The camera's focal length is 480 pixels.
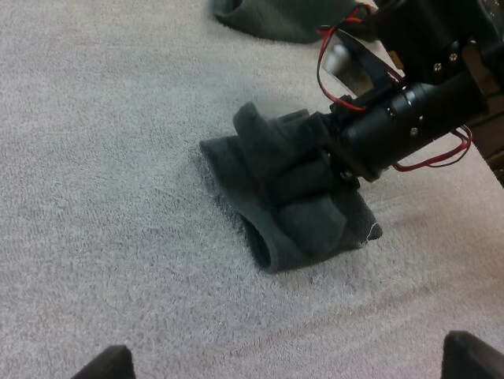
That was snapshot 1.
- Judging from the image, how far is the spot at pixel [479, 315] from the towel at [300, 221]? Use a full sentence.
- A straight line from the spot at pixel [479, 315] to the towel at [300, 221] would be 8.9 inches long.
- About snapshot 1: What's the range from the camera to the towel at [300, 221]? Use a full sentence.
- The estimated depth of the towel at [300, 221] from the camera is 15.0 inches.
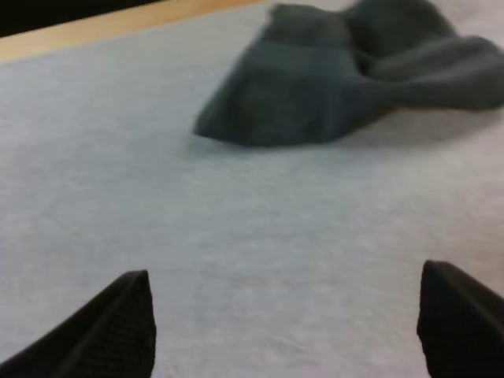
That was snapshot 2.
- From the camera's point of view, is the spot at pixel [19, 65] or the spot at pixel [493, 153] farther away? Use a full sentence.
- Between the spot at pixel [493, 153] and the spot at pixel [19, 65], the object deeper in the scene is the spot at pixel [19, 65].
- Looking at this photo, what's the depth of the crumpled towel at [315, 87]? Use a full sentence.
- The crumpled towel at [315, 87] appears at a camera distance of 17.3 inches.
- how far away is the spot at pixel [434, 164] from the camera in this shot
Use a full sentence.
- The z-distance from the camera to the spot at pixel [434, 164] is 16.1 inches.
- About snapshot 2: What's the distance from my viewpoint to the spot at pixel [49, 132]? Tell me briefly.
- The spot at pixel [49, 132] sits 21.9 inches from the camera.
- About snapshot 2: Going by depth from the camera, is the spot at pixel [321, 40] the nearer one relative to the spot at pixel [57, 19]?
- Yes.
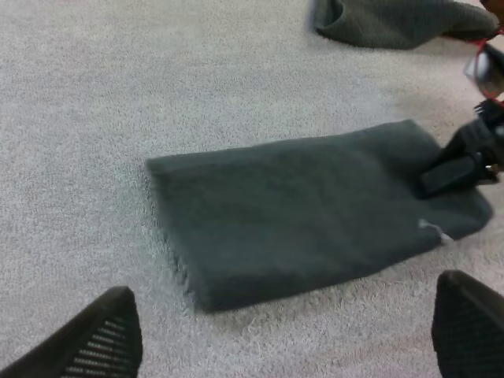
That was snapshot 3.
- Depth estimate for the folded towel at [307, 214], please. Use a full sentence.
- The estimated depth of the folded towel at [307, 214] from the camera is 14.7 inches.
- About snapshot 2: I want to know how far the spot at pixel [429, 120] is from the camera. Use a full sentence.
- The spot at pixel [429, 120] lies at roughly 16.7 inches from the camera.
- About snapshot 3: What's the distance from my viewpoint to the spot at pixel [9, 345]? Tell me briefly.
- The spot at pixel [9, 345] sits 10.5 inches from the camera.
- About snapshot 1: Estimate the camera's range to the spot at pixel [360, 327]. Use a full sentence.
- The photo places the spot at pixel [360, 327] at a depth of 15.4 inches.
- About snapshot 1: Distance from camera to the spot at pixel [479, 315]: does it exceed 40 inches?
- No.
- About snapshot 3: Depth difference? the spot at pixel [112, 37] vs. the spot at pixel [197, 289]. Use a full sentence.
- Along the viewing axis, the spot at pixel [112, 37] lies beyond the spot at pixel [197, 289] by 3.3 inches.
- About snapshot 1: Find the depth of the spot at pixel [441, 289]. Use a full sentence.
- In camera coordinates, the spot at pixel [441, 289] has a depth of 18.1 inches.
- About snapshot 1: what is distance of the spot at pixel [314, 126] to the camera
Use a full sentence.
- From where the picture was taken, the spot at pixel [314, 126] is about 13.5 inches away.
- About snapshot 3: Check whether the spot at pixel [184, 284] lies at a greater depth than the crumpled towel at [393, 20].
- No.
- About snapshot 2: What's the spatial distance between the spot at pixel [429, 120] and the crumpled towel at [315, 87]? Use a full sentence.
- The distance separating the spot at pixel [429, 120] and the crumpled towel at [315, 87] is roughly 4.1 inches.
